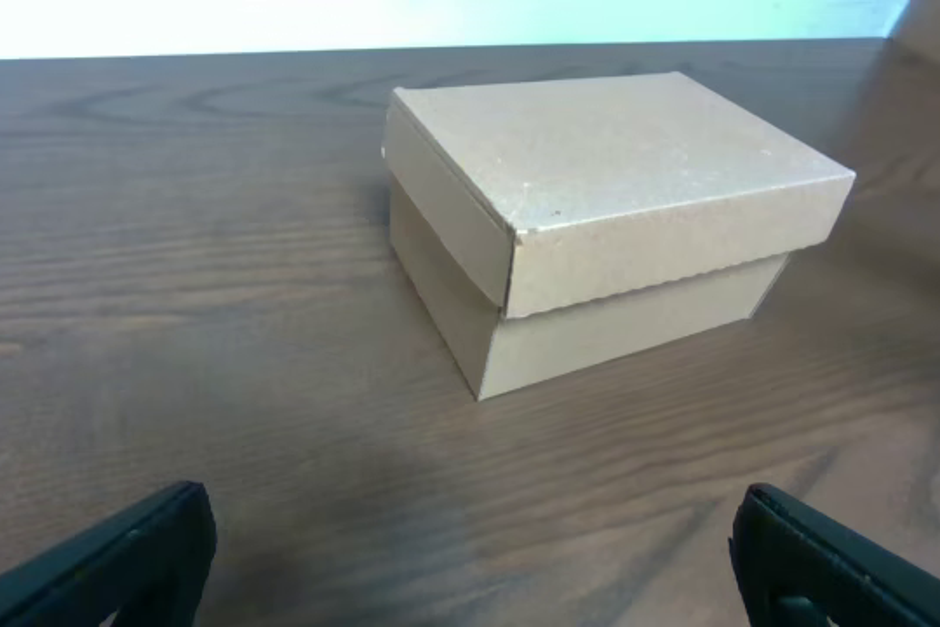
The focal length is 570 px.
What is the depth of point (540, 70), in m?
0.599
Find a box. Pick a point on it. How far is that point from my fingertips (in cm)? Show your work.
Where the fingertips would meet: at (463, 514), depth ~ 9.5 cm
Box: at (606, 202), depth ~ 22.6 cm
Forward = object depth - fingertip depth = 22.6 - 9.5 = 13.1 cm
Right of the fingertips ~ 5.6 cm
Down from the fingertips ~ -7.8 cm
Total distance = sqrt(forward**2 + right**2 + down**2) = sqrt(13.1**2 + 5.6**2 + (-7.8)**2) = 16.2 cm
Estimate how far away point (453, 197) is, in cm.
24.1
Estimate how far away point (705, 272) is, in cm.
27.9
